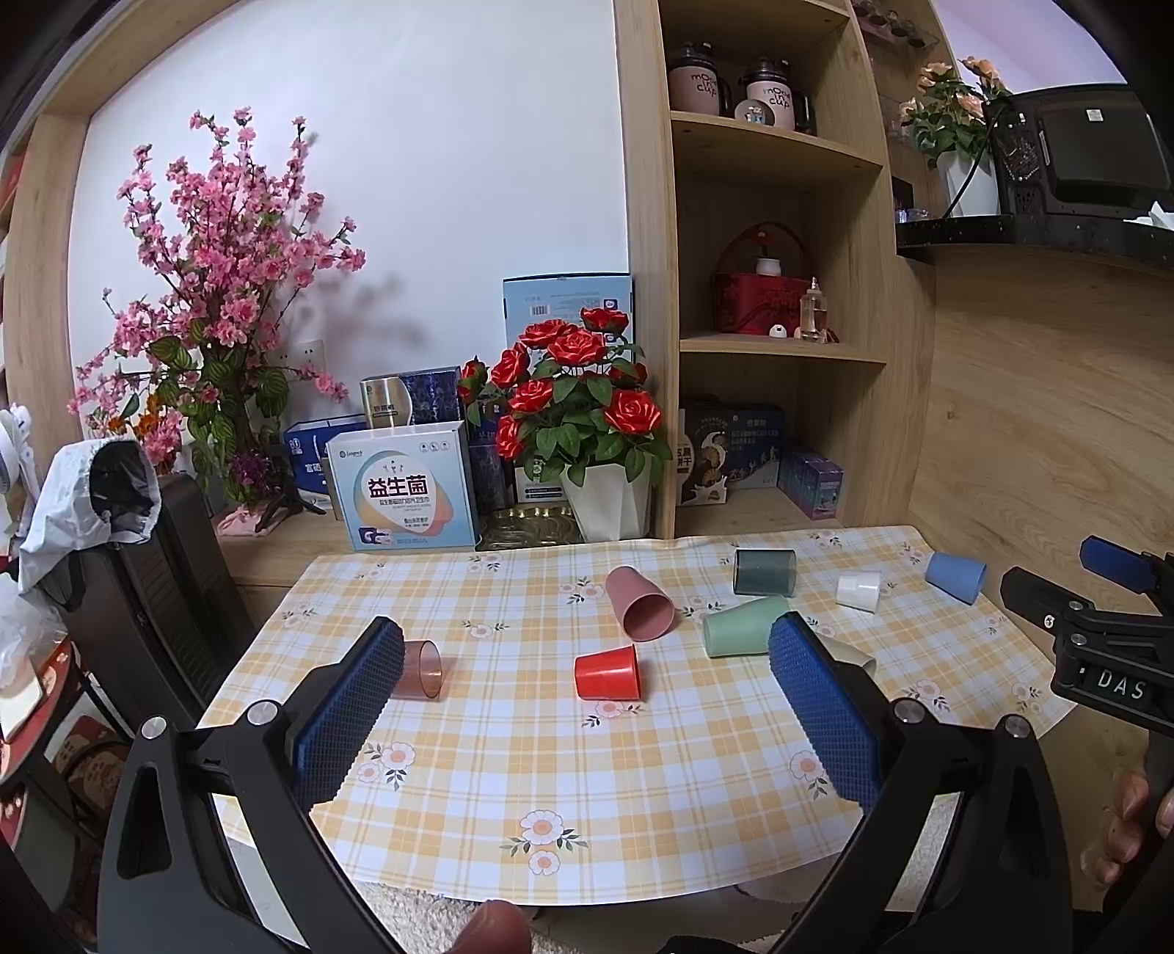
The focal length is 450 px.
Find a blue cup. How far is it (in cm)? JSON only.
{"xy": [955, 574], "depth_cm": 54.4}
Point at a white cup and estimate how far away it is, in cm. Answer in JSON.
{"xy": [858, 591], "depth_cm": 55.5}
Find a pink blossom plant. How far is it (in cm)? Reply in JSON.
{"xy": [250, 246], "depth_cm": 68.4}
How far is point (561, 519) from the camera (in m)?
0.955
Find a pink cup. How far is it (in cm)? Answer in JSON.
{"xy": [646, 614], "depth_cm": 59.6}
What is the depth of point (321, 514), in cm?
100.7
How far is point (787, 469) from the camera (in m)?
0.999
